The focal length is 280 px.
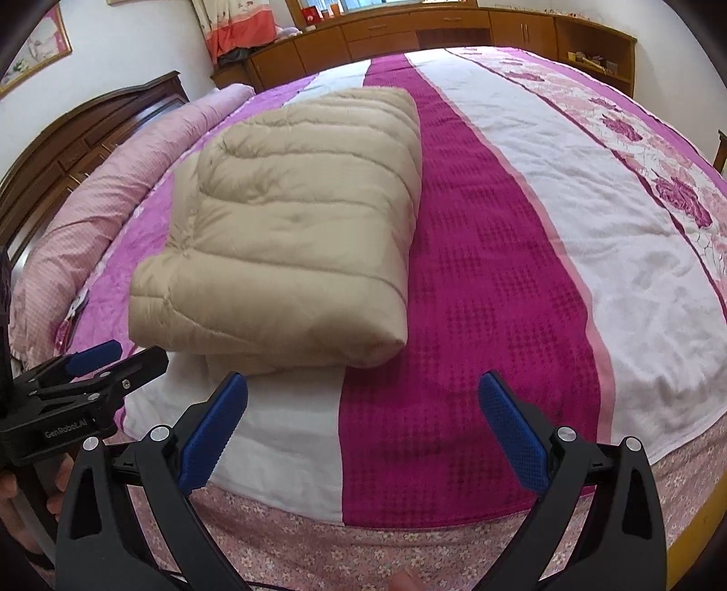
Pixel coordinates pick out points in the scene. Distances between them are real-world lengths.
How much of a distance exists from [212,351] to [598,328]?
0.872 ft

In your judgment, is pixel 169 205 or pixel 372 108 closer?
pixel 372 108

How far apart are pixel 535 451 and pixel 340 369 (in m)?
0.147

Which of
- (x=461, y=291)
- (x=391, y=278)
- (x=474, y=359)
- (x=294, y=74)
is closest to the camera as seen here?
(x=391, y=278)

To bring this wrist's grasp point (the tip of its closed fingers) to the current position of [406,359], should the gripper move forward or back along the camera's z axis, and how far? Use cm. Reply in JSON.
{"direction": "forward", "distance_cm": 5.6}

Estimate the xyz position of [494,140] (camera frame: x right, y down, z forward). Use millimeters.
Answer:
(187, -222, 318)

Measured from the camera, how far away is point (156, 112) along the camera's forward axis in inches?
42.35

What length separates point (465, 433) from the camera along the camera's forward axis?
0.149 metres

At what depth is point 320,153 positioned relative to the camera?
7.07 inches

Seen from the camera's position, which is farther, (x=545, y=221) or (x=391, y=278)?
(x=545, y=221)

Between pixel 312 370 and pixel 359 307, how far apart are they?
87mm

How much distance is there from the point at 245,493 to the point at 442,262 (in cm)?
25.3

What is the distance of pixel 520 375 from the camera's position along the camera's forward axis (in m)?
0.151

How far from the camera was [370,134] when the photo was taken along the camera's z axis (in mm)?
193

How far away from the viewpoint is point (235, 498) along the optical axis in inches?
6.76

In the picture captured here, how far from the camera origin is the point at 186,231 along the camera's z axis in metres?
0.211

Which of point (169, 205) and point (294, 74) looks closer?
point (169, 205)

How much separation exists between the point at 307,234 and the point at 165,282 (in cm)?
12.4

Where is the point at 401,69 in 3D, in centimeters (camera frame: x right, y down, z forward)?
(14.1, -80.0, 73.9)

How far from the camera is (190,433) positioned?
66 mm

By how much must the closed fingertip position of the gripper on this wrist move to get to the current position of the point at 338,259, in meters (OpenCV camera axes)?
(-0.013, -0.056, 0.013)

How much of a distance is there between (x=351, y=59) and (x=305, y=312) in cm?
229.3

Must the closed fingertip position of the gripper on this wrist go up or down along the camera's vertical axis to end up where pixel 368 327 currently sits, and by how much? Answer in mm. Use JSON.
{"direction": "up", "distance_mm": 23}

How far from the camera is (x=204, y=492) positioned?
7.03 inches

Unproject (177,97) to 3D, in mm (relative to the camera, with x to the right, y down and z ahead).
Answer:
(-1236, -1348, 1210)

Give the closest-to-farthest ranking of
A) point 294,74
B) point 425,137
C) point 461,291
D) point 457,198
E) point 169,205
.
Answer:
point 461,291, point 457,198, point 425,137, point 169,205, point 294,74

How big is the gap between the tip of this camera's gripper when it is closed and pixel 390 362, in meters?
0.060
